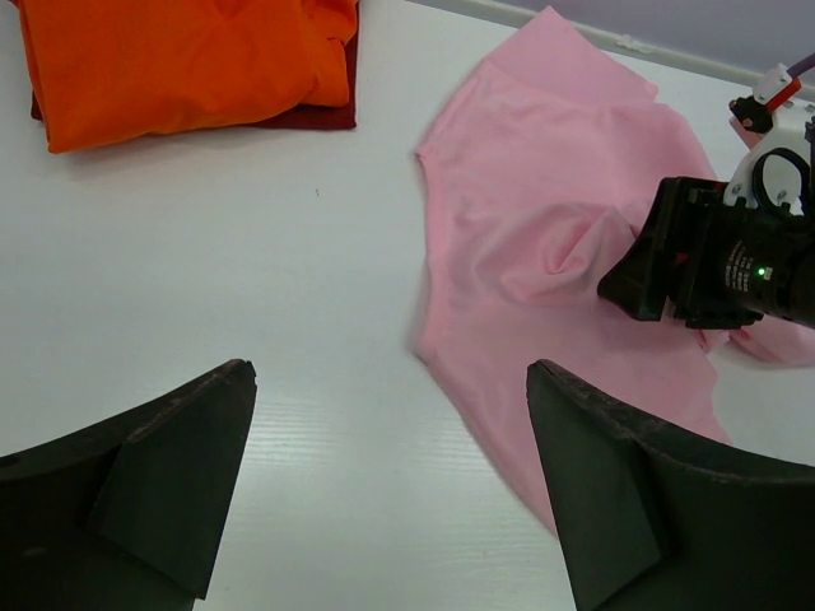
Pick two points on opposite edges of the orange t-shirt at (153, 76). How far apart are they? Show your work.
Physical size ≈ 22.0 cm
Endpoints: (31, 76), (345, 76)
Apparent size = 345 - 31 = 314 px
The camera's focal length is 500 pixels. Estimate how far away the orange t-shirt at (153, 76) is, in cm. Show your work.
Distance = focal length × physical size / apparent size = 500 × 22.0 / 314 = 35.0 cm
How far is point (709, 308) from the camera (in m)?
0.335
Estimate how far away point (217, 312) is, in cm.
35.7
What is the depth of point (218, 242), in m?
0.375
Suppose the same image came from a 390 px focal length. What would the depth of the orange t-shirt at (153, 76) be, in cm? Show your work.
Distance = focal length × physical size / apparent size = 390 × 22.0 / 314 = 27.3 cm
